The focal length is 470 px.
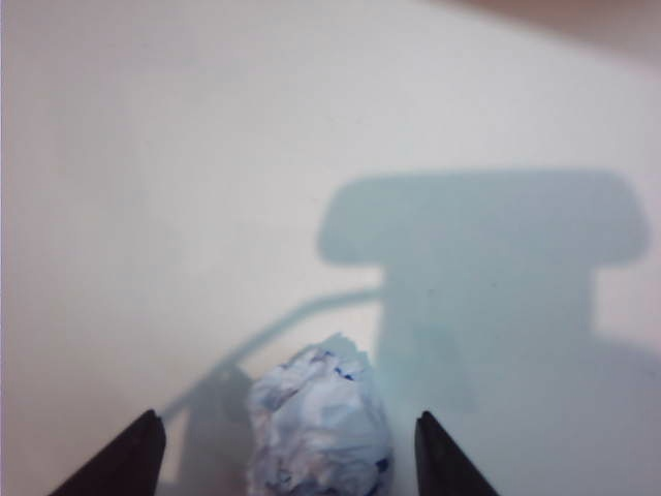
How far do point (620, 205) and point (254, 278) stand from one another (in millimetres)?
99

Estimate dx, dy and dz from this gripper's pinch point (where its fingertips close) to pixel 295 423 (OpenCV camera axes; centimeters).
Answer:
(-0.1, 0.5, 1.5)

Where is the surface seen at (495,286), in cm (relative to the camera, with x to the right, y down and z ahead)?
(4.2, 1.1, 12.3)

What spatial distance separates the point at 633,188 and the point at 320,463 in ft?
0.334

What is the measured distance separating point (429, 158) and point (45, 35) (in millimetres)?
138

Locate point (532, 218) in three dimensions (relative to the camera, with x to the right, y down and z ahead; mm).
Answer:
(51, -7, 123)

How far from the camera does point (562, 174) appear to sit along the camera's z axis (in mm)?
123

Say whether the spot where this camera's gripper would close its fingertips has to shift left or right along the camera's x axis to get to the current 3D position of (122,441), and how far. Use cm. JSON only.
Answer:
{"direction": "left", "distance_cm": 3.0}

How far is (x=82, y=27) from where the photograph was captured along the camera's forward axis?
159 mm

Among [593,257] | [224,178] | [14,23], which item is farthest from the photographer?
[14,23]

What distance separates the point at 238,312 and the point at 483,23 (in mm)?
107

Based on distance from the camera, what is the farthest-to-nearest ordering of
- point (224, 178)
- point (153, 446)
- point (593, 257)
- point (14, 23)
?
point (14, 23) → point (224, 178) → point (593, 257) → point (153, 446)

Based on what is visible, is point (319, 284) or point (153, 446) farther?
point (319, 284)

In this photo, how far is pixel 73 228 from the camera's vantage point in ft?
0.496

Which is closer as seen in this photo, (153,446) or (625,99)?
(153,446)

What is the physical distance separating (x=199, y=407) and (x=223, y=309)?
29 millimetres

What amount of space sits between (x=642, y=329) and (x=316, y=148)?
0.097m

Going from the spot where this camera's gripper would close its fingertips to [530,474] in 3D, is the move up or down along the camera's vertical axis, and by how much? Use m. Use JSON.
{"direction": "down", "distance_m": 0.019}

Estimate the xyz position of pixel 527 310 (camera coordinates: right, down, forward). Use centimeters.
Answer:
(4.9, 1.6, 12.1)

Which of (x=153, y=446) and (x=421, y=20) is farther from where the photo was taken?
(x=421, y=20)

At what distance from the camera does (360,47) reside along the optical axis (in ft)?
0.452

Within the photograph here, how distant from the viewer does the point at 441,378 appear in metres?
0.124

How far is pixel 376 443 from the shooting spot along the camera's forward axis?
0.383 ft

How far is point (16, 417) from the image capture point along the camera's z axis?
0.149 metres

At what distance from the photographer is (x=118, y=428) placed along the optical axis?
0.141 meters

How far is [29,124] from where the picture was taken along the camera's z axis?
0.159 meters

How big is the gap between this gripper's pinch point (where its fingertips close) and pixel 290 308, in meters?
0.043
